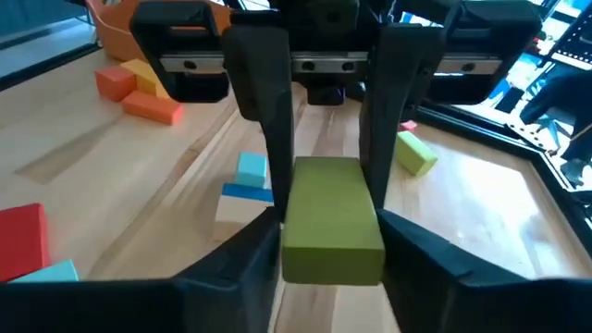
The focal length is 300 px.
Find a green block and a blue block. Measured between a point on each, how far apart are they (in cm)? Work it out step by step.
Green block: at (331, 241), depth ~ 8.6 cm
Blue block: at (252, 166), depth ~ 30.0 cm
Gap in the image plane ~ 6.2 cm
Depth gap = 30.0 - 8.6 = 21.4 cm
Distance = sqrt(gap in the image plane**2 + depth gap**2) = sqrt(6.2**2 + 21.4**2) = 22.3 cm
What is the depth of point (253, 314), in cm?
7.0
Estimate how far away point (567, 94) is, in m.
2.217
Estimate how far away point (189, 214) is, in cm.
27.7
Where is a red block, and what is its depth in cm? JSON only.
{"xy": [23, 228], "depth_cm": 21.5}
